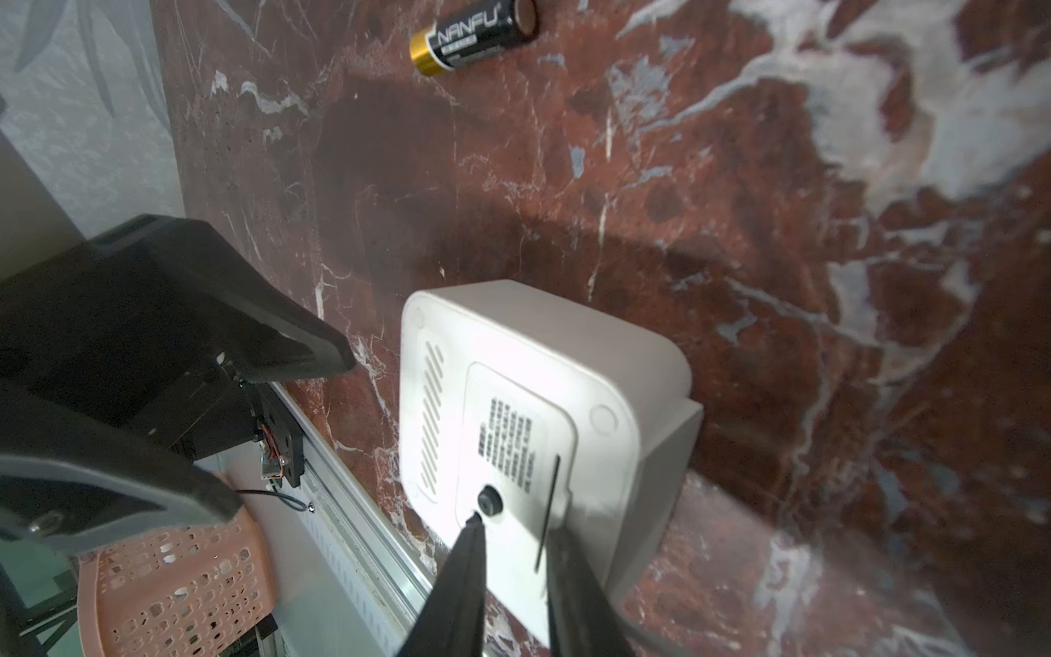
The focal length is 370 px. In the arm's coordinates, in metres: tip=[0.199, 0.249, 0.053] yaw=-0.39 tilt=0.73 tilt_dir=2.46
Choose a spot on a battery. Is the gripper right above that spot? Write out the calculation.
Battery: at (494, 26)
Spot straight below the gripper: (531, 526)
Offset right in the image ≈ -0.038 m
Offset up in the image ≈ 0.126 m
Image right, in the arm's axes = (cos(yaw), sin(yaw)) = (cos(-0.39), sin(-0.39)) = (0.925, -0.380)
Image up, in the arm's axes = (-sin(yaw), cos(yaw)) = (0.380, 0.925)
Move = offset right × image right + offset up × image up = -0.038 × (0.925, -0.380) + 0.126 × (0.380, 0.925) = (0.013, 0.131) m
Target = tip + move = (0.199, 0.249) + (0.013, 0.131) = (0.212, 0.380) m
Distance to move = √(0.013² + 0.131²) = 0.132 m
Lined up (within 0.02 m)? 0.132 ≥ 0.02, so no
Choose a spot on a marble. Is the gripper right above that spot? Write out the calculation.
Marble: at (761, 174)
Spot straight below the gripper: (531, 526)
Offset right in the image ≈ 0.034 m
Offset up in the image ≈ 0.084 m
Image right, in the arm's axes = (cos(yaw), sin(yaw)) = (cos(-0.39), sin(-0.39)) = (0.925, -0.380)
Image up, in the arm's axes = (-sin(yaw), cos(yaw)) = (0.380, 0.925)
Move = offset right × image right + offset up × image up = 0.034 × (0.925, -0.380) + 0.084 × (0.380, 0.925) = (0.063, 0.065) m
Target = tip + move = (0.199, 0.249) + (0.063, 0.065) = (0.262, 0.314) m
Distance to move = √(0.063² + 0.065²) = 0.091 m
Lined up (within 0.02 m)? 0.091 ≥ 0.02, so no
